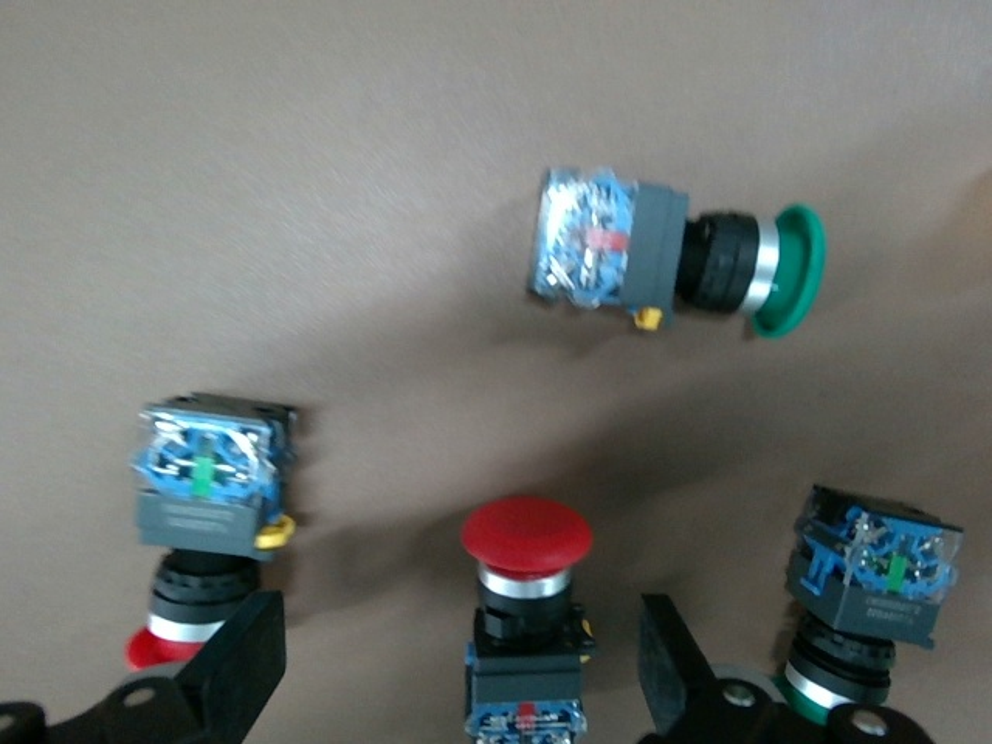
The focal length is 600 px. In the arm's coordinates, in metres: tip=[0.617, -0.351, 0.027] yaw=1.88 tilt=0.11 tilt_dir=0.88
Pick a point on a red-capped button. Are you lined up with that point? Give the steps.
Red-capped button: pixel (524, 535)
Where the gripper would land: (463, 546)
Error right in the picture ≈ 0.018 m
Error up in the picture ≈ 0.014 m
Picture right, in the arm's axes = (cos(yaw), sin(yaw)) = (cos(1.88), sin(1.88)) = (-0.304, 0.953)
Picture up, in the arm's axes = (-sin(yaw), cos(yaw)) = (-0.953, -0.304)
Move = error right × picture right + error up × picture up = 0.018 × (-0.304, 0.953) + 0.014 × (-0.953, -0.304) = (-0.019, 0.013) m
Target = tip + move = (0.617, -0.351) + (-0.019, 0.013) = (0.598, -0.338) m
Length of the move = √((-0.019)² + 0.013²) = 0.023 m
Lined up (within 0.02 m)? 0.023 ≥ 0.02, so no
